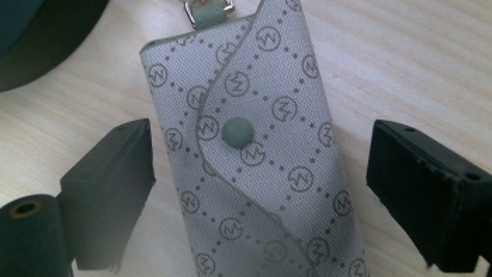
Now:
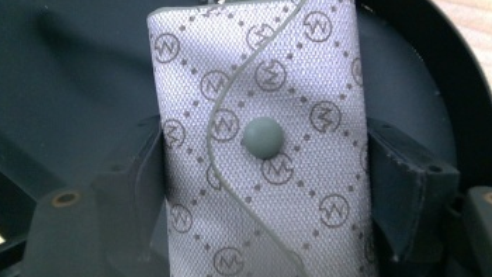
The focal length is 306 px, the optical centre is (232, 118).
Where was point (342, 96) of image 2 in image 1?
moved
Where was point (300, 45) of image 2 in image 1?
moved
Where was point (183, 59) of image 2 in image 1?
moved
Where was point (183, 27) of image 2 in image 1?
moved
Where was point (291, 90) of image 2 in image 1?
moved
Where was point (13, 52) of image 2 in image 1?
out of view
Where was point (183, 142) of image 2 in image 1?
moved
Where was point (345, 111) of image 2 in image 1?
moved
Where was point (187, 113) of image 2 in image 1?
moved
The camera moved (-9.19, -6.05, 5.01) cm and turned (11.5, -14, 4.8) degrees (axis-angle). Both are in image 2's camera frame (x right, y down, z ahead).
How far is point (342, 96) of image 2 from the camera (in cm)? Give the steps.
Same point in image 1: it moved, so can't triangulate
Depth ≈ 7.9 cm
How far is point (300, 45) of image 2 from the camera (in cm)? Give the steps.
Same point in image 1: it moved, so can't triangulate
Depth ≈ 7.8 cm
